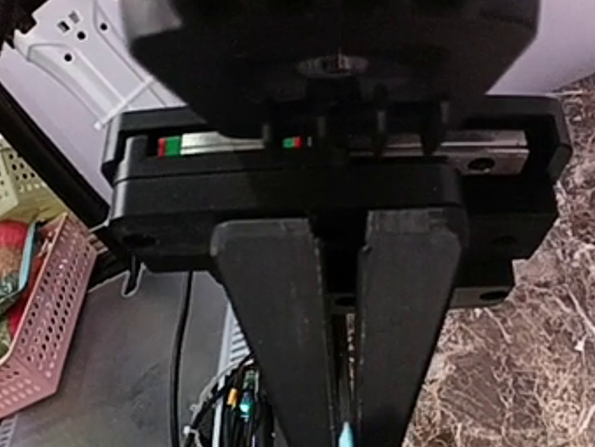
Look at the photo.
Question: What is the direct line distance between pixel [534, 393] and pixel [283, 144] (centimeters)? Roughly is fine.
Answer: 32 cm

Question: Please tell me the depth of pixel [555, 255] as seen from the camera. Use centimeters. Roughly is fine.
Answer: 43 cm

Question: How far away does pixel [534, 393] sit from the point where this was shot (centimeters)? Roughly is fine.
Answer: 36 cm

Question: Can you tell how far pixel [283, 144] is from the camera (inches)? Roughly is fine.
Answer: 5 in

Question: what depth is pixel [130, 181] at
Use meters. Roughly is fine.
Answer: 0.12 m

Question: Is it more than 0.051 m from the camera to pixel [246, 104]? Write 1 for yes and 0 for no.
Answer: 1

